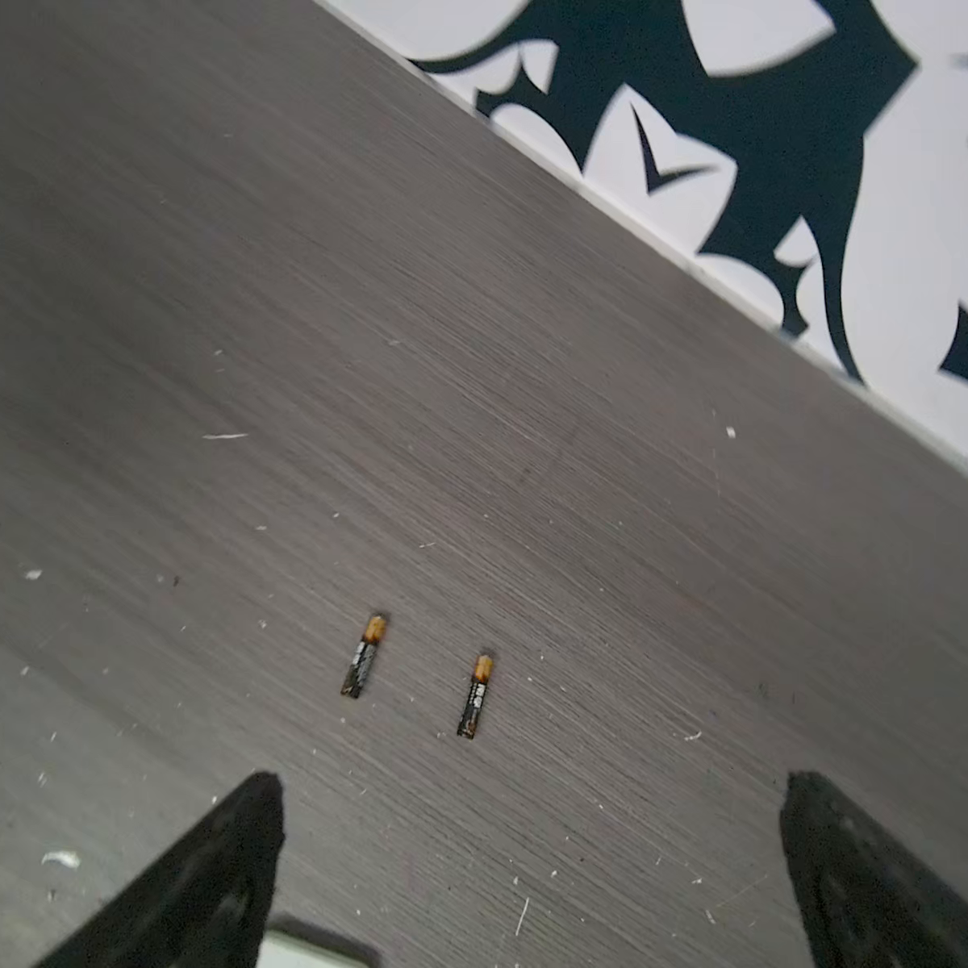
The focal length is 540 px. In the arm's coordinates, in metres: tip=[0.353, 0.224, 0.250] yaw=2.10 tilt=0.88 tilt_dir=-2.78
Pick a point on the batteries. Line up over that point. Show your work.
Batteries: pixel (361, 664)
Where the gripper would land: (452, 755)
Gap right in the image ≈ -0.054 m
Gap up in the image ≈ 0.044 m
Image right, in the arm's axes = (cos(yaw), sin(yaw)) = (cos(2.10), sin(2.10)) = (-0.505, 0.863)
Image up, in the arm's axes = (-sin(yaw), cos(yaw)) = (-0.863, -0.505)
Move = gap right * image right + gap up * image up = -0.054 * (-0.505, 0.863) + 0.044 * (-0.863, -0.505) = (-0.011, -0.069) m
Goal = tip + move = (0.353, 0.224) + (-0.011, -0.069) = (0.342, 0.155) m
Distance to move = sqrt((-0.011)^2 + (-0.069)^2) = 0.070 m
Already lined up (within 0.02 m)? 0.070 >= 0.02, so no
